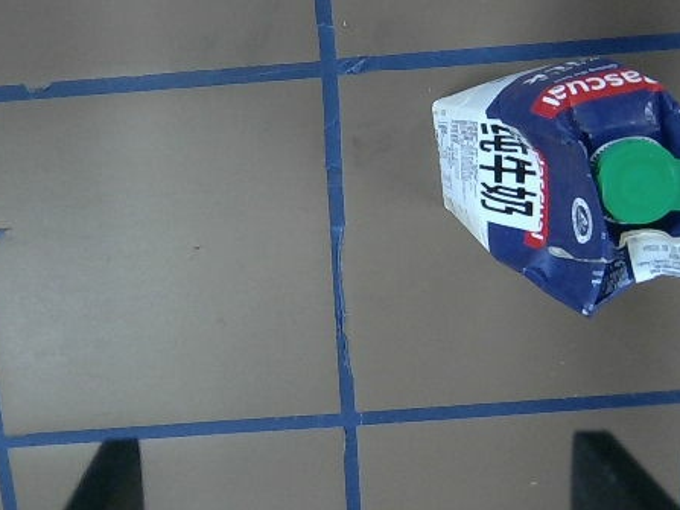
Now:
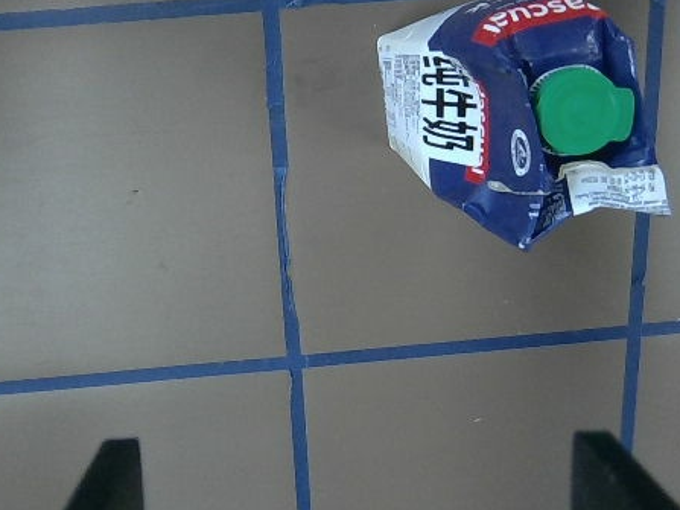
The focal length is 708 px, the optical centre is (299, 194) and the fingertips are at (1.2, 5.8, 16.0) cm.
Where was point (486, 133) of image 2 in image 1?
[545, 199]
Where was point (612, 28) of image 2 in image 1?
[670, 100]
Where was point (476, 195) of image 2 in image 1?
[537, 260]
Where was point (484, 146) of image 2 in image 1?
[544, 212]
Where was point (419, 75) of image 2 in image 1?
[476, 141]
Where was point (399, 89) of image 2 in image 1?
[455, 152]
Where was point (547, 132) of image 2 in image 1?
[608, 201]
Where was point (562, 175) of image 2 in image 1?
[623, 243]
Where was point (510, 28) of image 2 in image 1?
[569, 101]
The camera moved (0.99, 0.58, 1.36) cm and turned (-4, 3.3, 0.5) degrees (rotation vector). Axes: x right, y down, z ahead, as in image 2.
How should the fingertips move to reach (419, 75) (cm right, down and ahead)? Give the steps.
Same point in image 1: (476, 141)
Lens distortion: small
Without the rotation = (476, 141) rotated by (4, -3.3, -0.5) degrees = (434, 91)
Disparity in y = 91 - 75 = 16 px
Pixels from centre = 91 - 194 = -103 px
Depth = (focal length · move down - pixels from centre · move ahead) / disparity = (708 · 0.58 - (-103) · 1.36) / 16 = (410.64 - (-140.08)) / 16 = 550.72 / 16 = 34.4 cm
Right of the camera = (x - centre x) · depth / focal length = (419 - 299) · 34.4 / 708 = 5.8 cm
Down from the camera = (y - centre y) · depth / focal length = (75 - 194) · 34.4 / 708 = -5.8 cm
From the fingertips = (right, down, depth) - fingertips = (5.8, -5.8, 34.4) - (1.2, 5.8, 16.0) = (4.6, -11.6, 18.4) cm
Between the fingers? no
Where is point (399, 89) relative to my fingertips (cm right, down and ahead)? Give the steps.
Same point in image 1: (455, 152)
Lens distortion: small
Without the rotation = (455, 152) rotated by (4, -3.3, -0.5) degrees = (413, 102)
Disparity in x = 413 - 399 = 14 px
Pixels from centre = 413 - 299 = 114 px
Depth = (focal length · move right - pixels from centre · move ahead) / disparity = (708 · 0.99 - 114 · 1.36) / 14 = (700.92 - 155.04) / 14 = 545.88 / 14 = 39.0 cm
Right of the camera = (x - centre x) · depth / focal length = (399 - 299) · 39.0 / 708 = 5.5 cm
Down from the camera = (y - centre y) · depth / focal length = (89 - 194) · 39.0 / 708 = -5.8 cm
From the fingertips = (right, down, depth) - fingertips = (5.5, -5.8, 39.0) - (1.2, 5.8, 16.0) = (4.3, -11.6, 23.0) cm
Between the fingers? no
